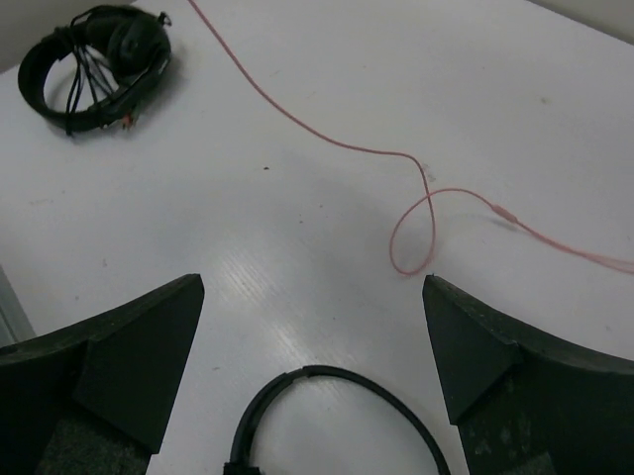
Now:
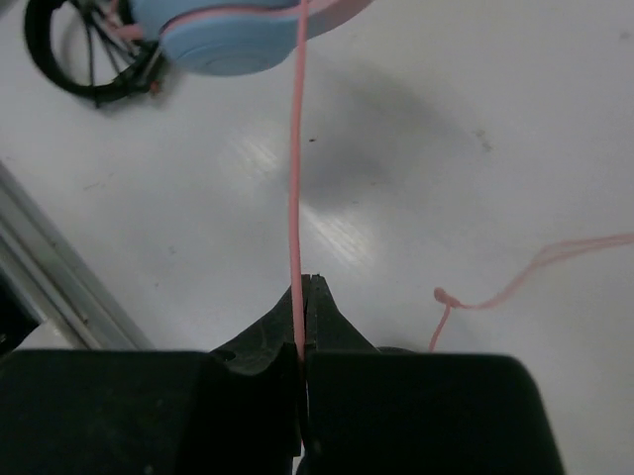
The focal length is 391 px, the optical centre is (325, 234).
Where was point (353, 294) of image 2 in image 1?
[290, 311]
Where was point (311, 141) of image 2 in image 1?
[265, 168]
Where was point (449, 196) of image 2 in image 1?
[395, 217]
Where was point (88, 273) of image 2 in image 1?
[5, 285]
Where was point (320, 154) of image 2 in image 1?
[272, 179]
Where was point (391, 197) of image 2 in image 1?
[338, 217]
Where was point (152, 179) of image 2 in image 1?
[103, 197]
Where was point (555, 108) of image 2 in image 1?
[491, 148]
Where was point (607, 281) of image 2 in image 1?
[561, 301]
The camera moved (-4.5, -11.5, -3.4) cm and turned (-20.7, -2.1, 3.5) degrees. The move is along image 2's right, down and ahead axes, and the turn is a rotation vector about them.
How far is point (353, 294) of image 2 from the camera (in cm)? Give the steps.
In image 1: (290, 311)
Lens distortion: small
Without the rotation = (290, 311) rotated by (20.7, 2.1, -3.5) degrees = (305, 170)
Disparity in y = 170 − 294 = -124 px
Pixels from centre = 170 − 234 = -64 px
Depth = (focal length × move down − pixels from centre × move ahead) / disparity = (391 × (-11.5) − (-64) × (-3.4)) / (-124) = (-4496.5 − 217.6) / (-124) = -4714.1 / (-124) = 38.0 cm
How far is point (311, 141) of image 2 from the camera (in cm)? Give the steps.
In image 1: (265, 168)
Lens distortion: small
Without the rotation = (265, 168) rotated by (20.7, 2.1, -3.5) degrees = (263, 11)
Disparity in y = 11 − 141 = -130 px
Pixels from centre = 11 − 234 = -223 px
Depth = (focal length × move down − pixels from centre × move ahead) / disparity = (391 × (-11.5) − (-223) × (-3.4)) / (-130) = (-4496.5 − 758.2) / (-130) = -5254.7 / (-130) = 40.4 cm
